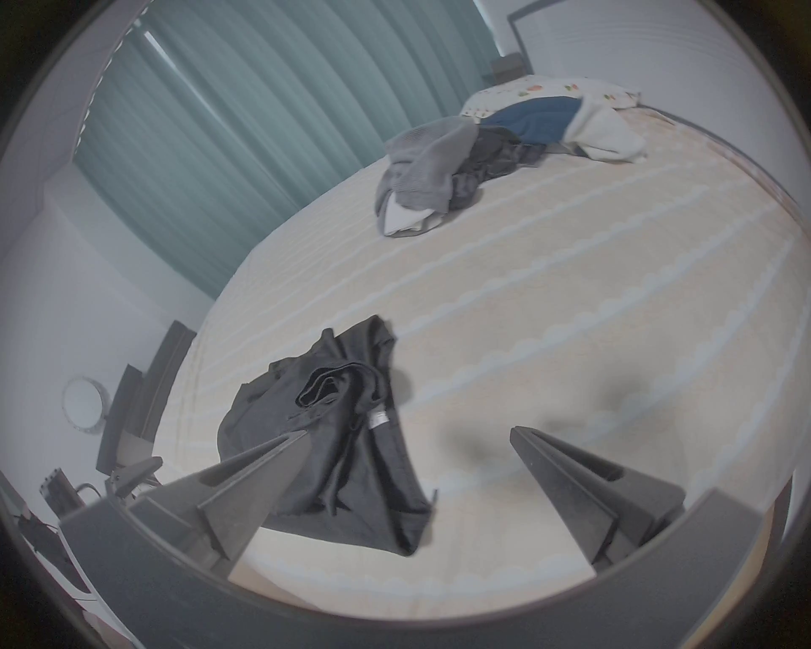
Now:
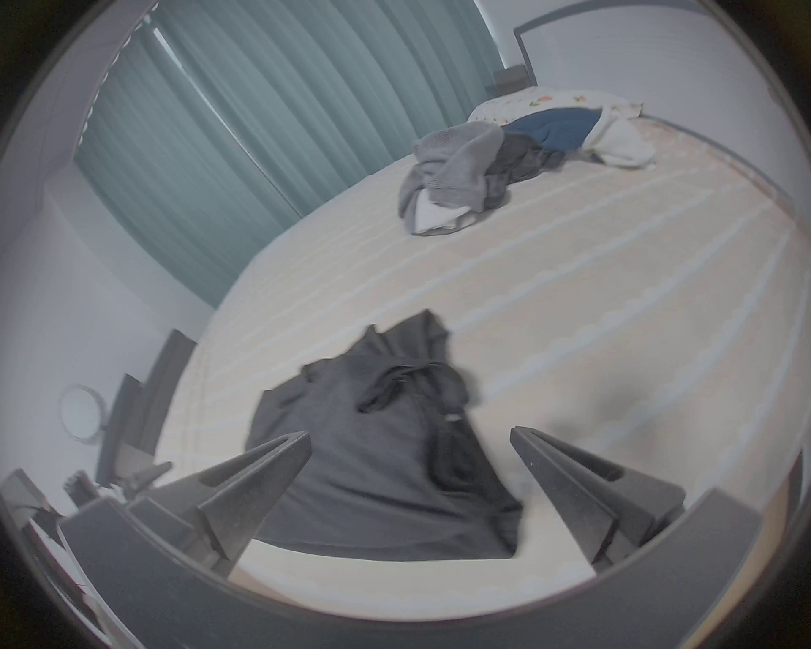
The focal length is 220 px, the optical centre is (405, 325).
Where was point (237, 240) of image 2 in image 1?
[236, 234]
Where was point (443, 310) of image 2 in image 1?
[393, 316]
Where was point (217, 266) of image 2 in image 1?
[216, 259]
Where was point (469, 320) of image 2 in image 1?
[415, 327]
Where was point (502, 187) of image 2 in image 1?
[471, 186]
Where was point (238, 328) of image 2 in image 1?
[230, 323]
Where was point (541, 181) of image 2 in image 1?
[517, 178]
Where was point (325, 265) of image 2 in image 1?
[307, 264]
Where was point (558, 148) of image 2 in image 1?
[539, 141]
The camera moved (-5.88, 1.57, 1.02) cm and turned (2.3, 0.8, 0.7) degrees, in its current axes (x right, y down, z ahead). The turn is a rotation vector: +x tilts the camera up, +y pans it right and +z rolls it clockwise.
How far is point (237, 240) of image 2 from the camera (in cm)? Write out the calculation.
In image 1: (236, 234)
Lens distortion: too large to triangulate
Estimated depth ≈ 148.8 cm
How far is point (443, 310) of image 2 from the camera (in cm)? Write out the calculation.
In image 1: (393, 316)
Lens distortion: small
Without the rotation = (393, 316) rotated by (-2.3, -0.8, -0.7) degrees = (390, 325)
Shift in x = 390 - 443 = -53 px
Pixels from centre = 390 - 405 = -15 px
Depth = (focal length · move right - pixels from centre · move ahead) / shift = (220 · (-5.88) - (-15) · 1.02) / (-53) = (-1293.6 - (-15.3)) / (-53) = -1278.3 / (-53) = 24.1 cm
